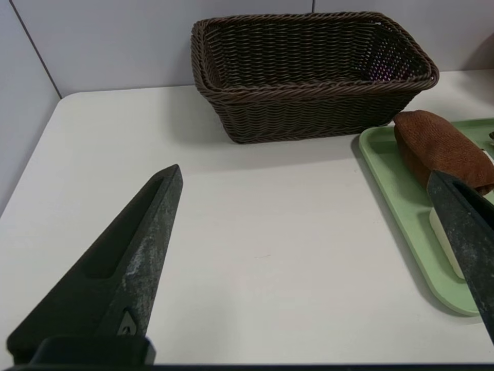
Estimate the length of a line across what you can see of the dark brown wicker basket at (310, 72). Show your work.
True size ≈ 29.7 cm
Opposite edges: (194, 83), (436, 65)
Apparent size = √((436 − 194)² + (83 − 65)²) = 243 px
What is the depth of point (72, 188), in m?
0.391
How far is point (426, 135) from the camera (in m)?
0.380
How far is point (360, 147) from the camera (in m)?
0.436
